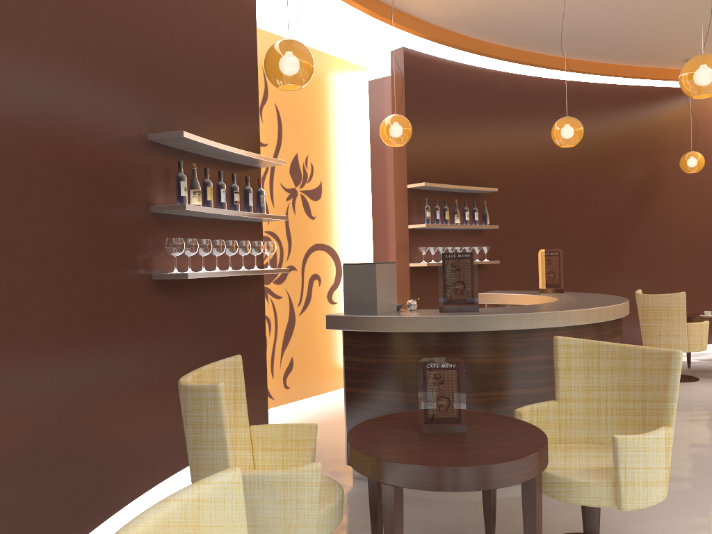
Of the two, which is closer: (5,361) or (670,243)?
(5,361)

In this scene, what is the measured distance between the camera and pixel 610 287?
852cm

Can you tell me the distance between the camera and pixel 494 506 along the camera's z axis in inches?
120

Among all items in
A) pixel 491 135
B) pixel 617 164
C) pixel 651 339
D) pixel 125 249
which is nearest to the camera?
pixel 125 249

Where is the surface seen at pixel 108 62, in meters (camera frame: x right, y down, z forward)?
(-1.38, -1.14, 3.45)

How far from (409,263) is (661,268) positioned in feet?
13.8

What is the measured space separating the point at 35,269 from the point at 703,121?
9131 mm

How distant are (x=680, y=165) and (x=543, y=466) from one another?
7.11m

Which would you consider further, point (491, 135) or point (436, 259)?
point (491, 135)

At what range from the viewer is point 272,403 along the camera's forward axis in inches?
244

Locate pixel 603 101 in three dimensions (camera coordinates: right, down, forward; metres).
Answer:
(3.41, -2.27, 8.49)

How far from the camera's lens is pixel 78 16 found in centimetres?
319

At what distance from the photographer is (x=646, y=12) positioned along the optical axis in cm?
653

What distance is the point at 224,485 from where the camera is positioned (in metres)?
1.29

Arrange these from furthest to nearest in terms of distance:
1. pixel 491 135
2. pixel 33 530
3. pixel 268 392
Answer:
pixel 491 135, pixel 268 392, pixel 33 530

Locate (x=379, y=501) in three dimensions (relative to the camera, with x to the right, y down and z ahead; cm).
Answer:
(11, 113, 297)

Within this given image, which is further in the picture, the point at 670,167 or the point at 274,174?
the point at 670,167

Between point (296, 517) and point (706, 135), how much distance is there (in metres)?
8.89

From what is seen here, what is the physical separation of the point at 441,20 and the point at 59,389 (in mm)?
5407

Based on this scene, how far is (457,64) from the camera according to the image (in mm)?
7377

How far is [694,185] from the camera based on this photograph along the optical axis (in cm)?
887

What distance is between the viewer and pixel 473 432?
107 inches

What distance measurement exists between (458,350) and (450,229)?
3566mm
